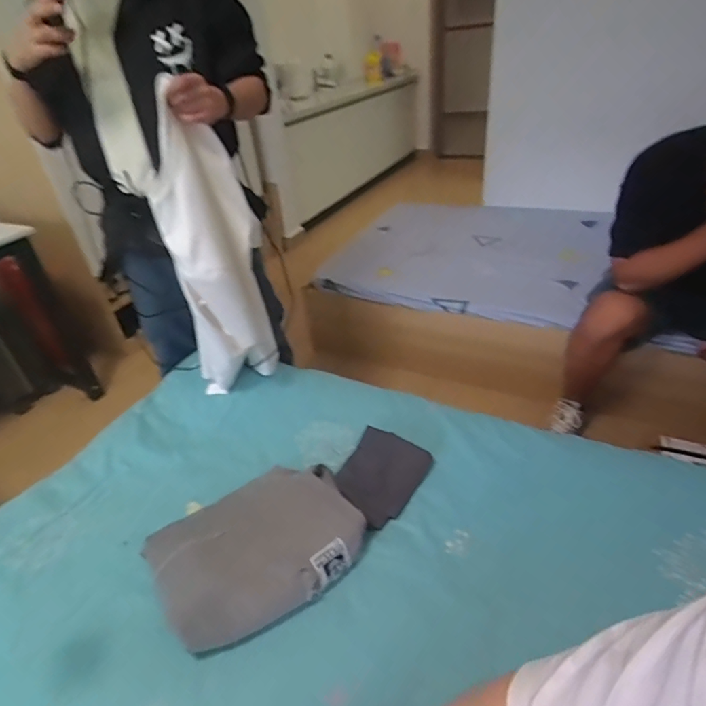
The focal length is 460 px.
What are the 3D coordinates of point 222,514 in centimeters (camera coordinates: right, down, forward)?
(-24.7, 30.6, 86.0)

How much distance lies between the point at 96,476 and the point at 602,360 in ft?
5.151

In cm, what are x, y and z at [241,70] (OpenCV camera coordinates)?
(-28.6, -72.1, 116.4)

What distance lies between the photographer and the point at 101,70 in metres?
1.007

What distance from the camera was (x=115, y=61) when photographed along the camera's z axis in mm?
1024

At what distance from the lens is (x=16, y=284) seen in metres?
1.960

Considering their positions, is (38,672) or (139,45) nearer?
(38,672)

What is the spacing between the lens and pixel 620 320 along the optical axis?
135.8 cm

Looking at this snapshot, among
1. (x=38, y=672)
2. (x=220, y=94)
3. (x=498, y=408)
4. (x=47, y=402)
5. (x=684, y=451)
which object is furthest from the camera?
(x=47, y=402)

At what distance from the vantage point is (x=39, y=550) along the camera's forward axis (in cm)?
93.2

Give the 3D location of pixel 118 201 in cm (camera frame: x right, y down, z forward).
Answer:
(-60.1, -38.9, 116.6)

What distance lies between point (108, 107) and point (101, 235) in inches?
13.84

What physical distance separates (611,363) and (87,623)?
169.8cm

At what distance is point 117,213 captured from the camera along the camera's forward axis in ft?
3.892

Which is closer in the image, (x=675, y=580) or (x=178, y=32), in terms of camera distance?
(x=675, y=580)

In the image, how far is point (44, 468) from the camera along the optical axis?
1.952m

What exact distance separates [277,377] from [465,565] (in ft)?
2.381

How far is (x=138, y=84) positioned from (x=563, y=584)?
1369mm

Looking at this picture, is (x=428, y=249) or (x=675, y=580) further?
(x=428, y=249)

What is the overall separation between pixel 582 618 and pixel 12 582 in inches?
41.38

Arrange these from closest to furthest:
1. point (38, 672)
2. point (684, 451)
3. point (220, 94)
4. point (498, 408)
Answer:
point (38, 672), point (220, 94), point (684, 451), point (498, 408)

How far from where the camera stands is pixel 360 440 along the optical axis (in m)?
1.043

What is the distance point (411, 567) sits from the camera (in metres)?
0.835
